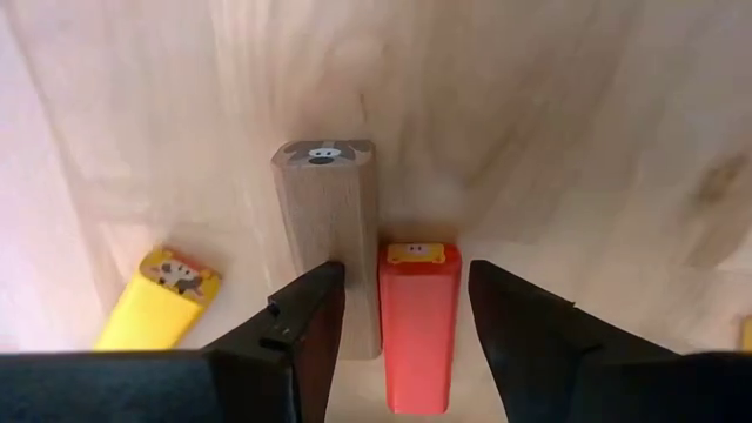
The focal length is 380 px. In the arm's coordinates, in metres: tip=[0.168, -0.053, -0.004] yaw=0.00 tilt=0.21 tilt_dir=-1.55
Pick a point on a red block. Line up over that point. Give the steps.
Red block: pixel (418, 323)
Spot straight below the gripper: (414, 280)
Gap right in the picture ≈ 0.002 m
Gap up in the picture ≈ -0.017 m
Picture right, in the arm's axes = (cos(yaw), sin(yaw)) = (cos(0.00), sin(0.00)) = (1.000, 0.000)
Picture up, in the arm's axes = (-sin(yaw), cos(yaw)) = (0.000, 1.000)
Move = gap right * picture right + gap up * picture up = 0.002 * (1.000, 0.000) + (-0.017) * (0.000, 1.000) = (0.002, -0.017) m
New position = tip + move = (0.168, -0.053) + (0.002, -0.017) = (0.170, -0.070) m
Length of the move = sqrt(0.002^2 + (-0.017)^2) = 0.017 m
Lined up to begin with (within 0.02 m)? 0.017 < 0.02, so yes
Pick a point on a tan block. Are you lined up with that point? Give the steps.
Tan block: pixel (326, 229)
Spot straight below the gripper: (414, 280)
Gap right in the picture ≈ -0.024 m
Gap up in the picture ≈ 0.018 m
Picture right, in the arm's axes = (cos(yaw), sin(yaw)) = (cos(0.00), sin(0.00)) = (1.000, 0.000)
Picture up, in the arm's axes = (-sin(yaw), cos(yaw)) = (0.000, 1.000)
Move = gap right * picture right + gap up * picture up = -0.024 * (1.000, 0.000) + 0.018 * (0.000, 1.000) = (-0.024, 0.018) m
New position = tip + move = (0.168, -0.053) + (-0.024, 0.018) = (0.144, -0.035) m
Length of the move = sqrt((-0.024)^2 + 0.018^2) = 0.030 m
Lined up (within 0.02 m)? 0.030 >= 0.02, so no
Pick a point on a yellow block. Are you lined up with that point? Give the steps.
Yellow block: pixel (154, 307)
Spot straight below the gripper: (414, 280)
Gap right in the picture ≈ -0.084 m
Gap up in the picture ≈ -0.016 m
Picture right, in the arm's axes = (cos(yaw), sin(yaw)) = (cos(0.00), sin(0.00)) = (1.000, 0.000)
Picture up, in the arm's axes = (-sin(yaw), cos(yaw)) = (0.000, 1.000)
Move = gap right * picture right + gap up * picture up = -0.084 * (1.000, 0.000) + (-0.016) * (0.000, 1.000) = (-0.084, -0.016) m
New position = tip + move = (0.168, -0.053) + (-0.084, -0.016) = (0.084, -0.069) m
Length of the move = sqrt((-0.084)^2 + (-0.016)^2) = 0.086 m
Lined up (within 0.02 m)? 0.086 >= 0.02, so no
